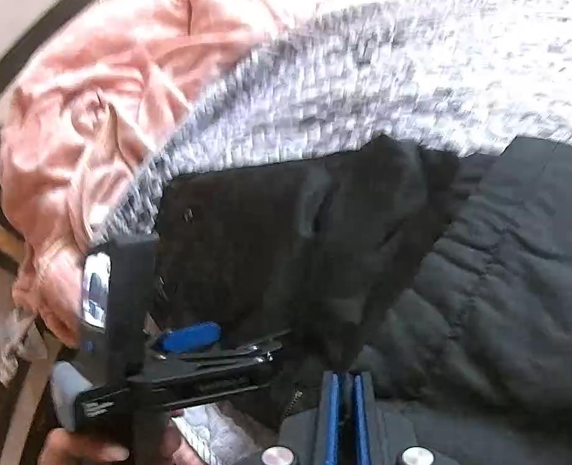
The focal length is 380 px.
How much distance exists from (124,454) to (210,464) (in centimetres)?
10.3

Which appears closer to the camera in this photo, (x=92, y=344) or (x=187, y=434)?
(x=92, y=344)

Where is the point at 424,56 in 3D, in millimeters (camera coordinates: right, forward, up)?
(179, 467, 251)

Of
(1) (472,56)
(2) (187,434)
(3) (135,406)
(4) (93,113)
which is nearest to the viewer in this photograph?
(3) (135,406)

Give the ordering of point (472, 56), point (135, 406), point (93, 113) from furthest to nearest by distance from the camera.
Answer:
point (93, 113)
point (472, 56)
point (135, 406)

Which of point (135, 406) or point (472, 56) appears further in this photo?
point (472, 56)

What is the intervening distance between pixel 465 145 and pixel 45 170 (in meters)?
0.590

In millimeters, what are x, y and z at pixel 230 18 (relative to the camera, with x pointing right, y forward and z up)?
(-125, 688, 437)

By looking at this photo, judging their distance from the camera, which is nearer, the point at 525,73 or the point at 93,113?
the point at 525,73

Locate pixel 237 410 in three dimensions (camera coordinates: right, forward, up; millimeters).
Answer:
(-44, 293, -145)

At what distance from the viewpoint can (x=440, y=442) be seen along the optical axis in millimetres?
152

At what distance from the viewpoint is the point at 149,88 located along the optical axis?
0.637m

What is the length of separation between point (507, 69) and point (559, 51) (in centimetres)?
7.8

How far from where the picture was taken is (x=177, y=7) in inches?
27.37

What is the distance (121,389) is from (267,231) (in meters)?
0.198

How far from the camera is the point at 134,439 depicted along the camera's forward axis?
7.55 inches

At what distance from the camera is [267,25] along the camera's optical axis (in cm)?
71.4

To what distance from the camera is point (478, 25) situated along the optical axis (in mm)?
451

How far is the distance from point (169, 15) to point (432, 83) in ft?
1.896

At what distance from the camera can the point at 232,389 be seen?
210 millimetres

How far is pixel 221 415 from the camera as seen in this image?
0.294 meters

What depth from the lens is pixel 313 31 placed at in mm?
701

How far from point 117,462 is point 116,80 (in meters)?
0.647
